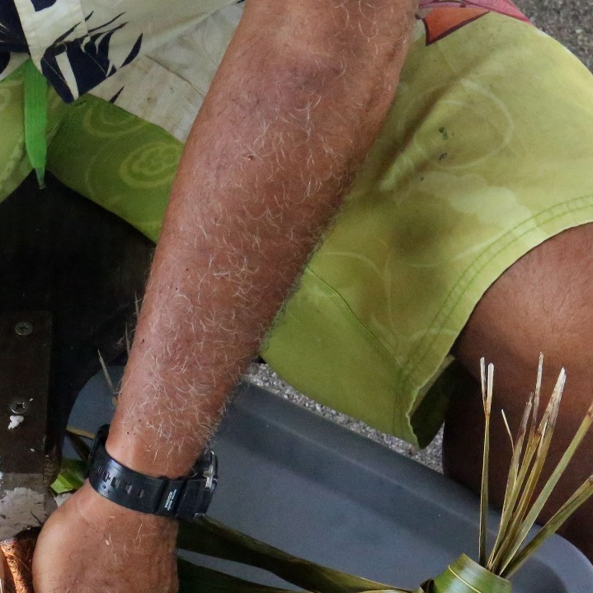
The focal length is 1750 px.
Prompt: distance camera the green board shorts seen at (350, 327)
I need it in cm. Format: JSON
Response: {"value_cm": 100.4}

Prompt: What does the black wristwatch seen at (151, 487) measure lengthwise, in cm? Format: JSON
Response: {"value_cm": 6.5}

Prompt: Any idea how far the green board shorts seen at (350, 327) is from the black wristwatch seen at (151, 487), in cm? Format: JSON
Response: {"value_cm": 17.8}

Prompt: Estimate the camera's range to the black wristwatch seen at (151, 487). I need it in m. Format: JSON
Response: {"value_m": 0.906}

